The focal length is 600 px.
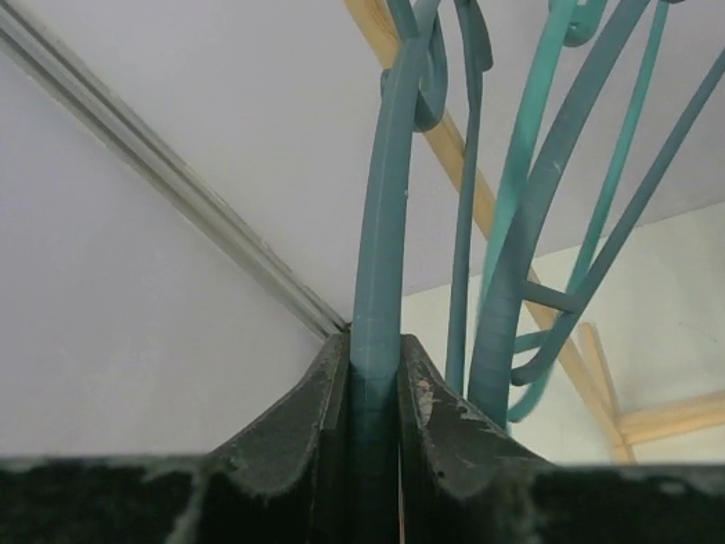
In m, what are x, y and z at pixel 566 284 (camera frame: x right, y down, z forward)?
(0.252, 0.015, 0.729)

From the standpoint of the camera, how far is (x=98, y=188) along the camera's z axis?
23.66 inches

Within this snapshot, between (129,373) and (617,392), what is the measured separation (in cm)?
49.3

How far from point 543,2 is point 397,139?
455mm

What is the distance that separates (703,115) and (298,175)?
43.6 cm

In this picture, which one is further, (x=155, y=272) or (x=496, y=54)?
(x=155, y=272)

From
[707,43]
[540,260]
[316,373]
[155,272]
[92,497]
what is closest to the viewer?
[92,497]

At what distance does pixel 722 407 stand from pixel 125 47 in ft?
2.16

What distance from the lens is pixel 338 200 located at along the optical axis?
719 millimetres

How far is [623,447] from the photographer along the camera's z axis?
571 mm

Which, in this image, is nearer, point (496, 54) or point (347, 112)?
point (496, 54)

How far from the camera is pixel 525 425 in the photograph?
65.1 cm

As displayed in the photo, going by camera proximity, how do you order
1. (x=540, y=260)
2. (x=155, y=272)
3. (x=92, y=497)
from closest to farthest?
(x=92, y=497), (x=155, y=272), (x=540, y=260)

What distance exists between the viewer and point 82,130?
603mm

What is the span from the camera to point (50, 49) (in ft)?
1.85

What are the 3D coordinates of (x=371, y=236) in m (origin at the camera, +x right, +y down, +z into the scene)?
(0.002, -0.008, 0.132)

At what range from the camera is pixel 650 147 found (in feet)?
2.06

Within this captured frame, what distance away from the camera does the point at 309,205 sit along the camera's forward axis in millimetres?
730

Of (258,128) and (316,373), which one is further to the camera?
(258,128)

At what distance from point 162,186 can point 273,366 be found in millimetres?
259

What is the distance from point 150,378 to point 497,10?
0.48m

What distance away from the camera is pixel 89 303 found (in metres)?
0.56

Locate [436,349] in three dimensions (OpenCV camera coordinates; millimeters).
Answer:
(96, 100, 775)
